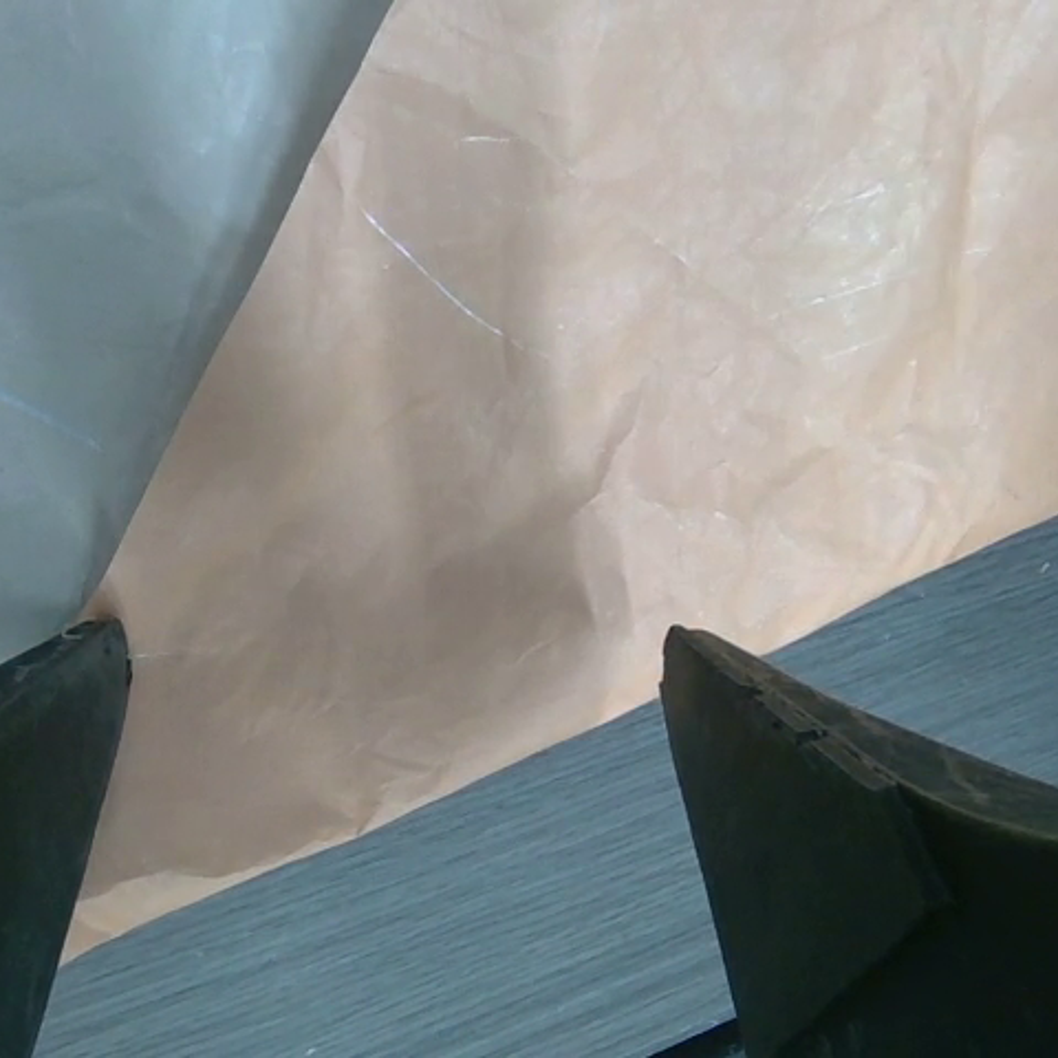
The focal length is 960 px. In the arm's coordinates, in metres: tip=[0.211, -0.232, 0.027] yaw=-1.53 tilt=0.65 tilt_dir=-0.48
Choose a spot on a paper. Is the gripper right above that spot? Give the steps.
Paper: at (759, 287)
Where the gripper would land: (352, 610)
Offset right in the picture ~ 0.077 m
Offset up in the picture ~ 0.052 m
Picture right, in the arm's axes = (cos(yaw), sin(yaw)) = (cos(-1.53), sin(-1.53)) = (0.041, -0.999)
Picture up, in the arm's axes = (-sin(yaw), cos(yaw)) = (0.999, 0.041)
Move = offset right * picture right + offset up * picture up = 0.077 * (0.041, -0.999) + 0.052 * (0.999, 0.041) = (0.055, -0.075) m
Target = tip + move = (0.211, -0.232) + (0.055, -0.075) = (0.266, -0.307) m
Distance to move = sqrt(0.055**2 + (-0.075)**2) = 0.093 m
Lined up (within 0.02 m)? 0.093 >= 0.02, so no
